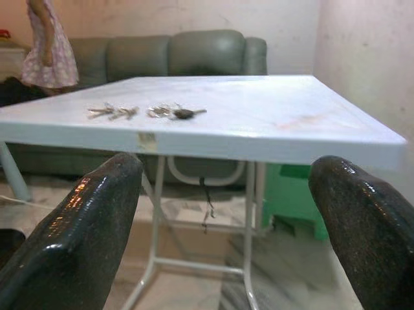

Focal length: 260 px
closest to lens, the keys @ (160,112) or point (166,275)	The keys @ (160,112)
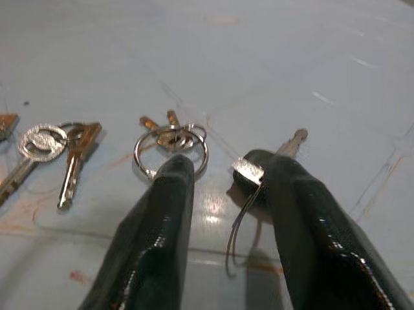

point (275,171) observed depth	3.7 inches
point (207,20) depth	12.5 inches
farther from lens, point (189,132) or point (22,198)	Point (189,132)
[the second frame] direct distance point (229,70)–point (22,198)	6.8 inches
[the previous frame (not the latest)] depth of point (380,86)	37.4 inches
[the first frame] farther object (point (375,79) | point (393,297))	Point (375,79)
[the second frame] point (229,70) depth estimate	8.9 inches
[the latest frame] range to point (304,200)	2.8 inches
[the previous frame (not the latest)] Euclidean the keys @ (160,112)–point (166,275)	30.8 inches
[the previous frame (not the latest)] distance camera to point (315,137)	14.8 inches
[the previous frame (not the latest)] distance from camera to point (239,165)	35.5 inches
